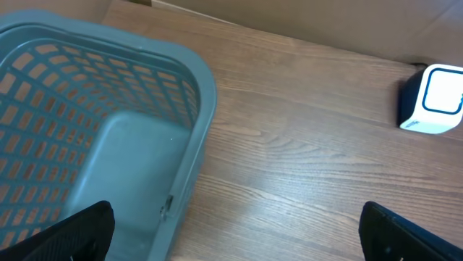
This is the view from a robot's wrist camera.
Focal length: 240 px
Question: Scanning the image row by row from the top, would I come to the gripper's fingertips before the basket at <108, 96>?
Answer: No.

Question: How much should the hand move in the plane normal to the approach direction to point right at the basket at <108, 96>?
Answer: It's 235mm left and 65mm down in the gripper's frame.

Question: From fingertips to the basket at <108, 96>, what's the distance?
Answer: Something like 430mm.

